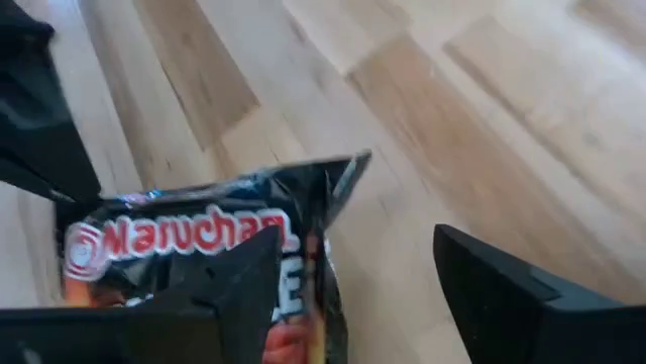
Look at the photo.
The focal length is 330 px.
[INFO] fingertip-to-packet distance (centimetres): 8.5
